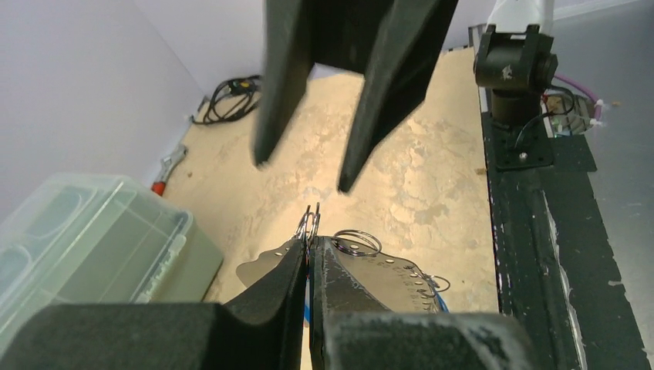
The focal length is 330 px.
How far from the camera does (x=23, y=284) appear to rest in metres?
0.328

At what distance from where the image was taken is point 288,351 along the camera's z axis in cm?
7.6

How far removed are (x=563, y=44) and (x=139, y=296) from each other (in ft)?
2.474

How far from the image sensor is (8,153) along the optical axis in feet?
1.819

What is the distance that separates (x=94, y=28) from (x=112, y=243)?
0.571 m

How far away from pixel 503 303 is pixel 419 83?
0.309m

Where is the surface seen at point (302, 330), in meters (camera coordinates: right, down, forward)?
(-0.010, 0.048, 0.112)

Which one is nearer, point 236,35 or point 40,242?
point 40,242

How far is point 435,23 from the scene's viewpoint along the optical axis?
5.04 inches

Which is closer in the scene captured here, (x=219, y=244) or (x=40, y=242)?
(x=40, y=242)

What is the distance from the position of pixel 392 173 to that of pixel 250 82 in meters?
0.541

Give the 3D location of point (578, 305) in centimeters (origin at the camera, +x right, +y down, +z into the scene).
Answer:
(24.7, 11.8, 32.7)

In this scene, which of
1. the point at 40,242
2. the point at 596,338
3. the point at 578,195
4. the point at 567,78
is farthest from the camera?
the point at 567,78

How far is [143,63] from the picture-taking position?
800 mm

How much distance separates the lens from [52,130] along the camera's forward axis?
613mm

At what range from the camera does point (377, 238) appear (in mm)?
465

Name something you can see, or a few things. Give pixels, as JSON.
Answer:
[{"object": "blue tag", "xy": [443, 304]}, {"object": "keyring", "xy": [375, 245]}]

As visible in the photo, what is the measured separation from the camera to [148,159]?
0.794 meters
